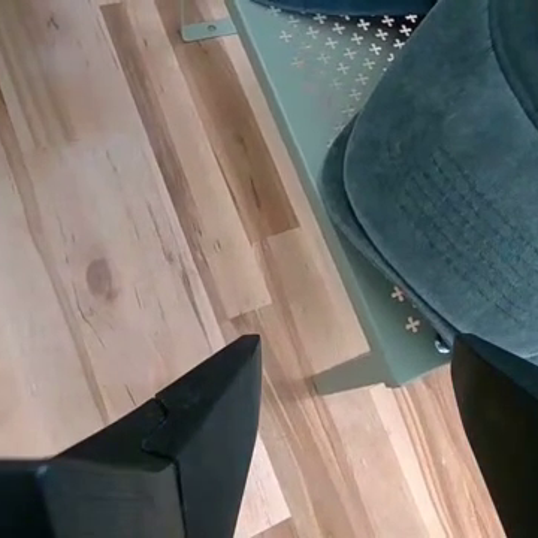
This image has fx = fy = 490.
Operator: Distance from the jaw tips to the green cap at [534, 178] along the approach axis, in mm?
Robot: 84 mm
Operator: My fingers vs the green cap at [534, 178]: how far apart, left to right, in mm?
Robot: 70 mm to the right
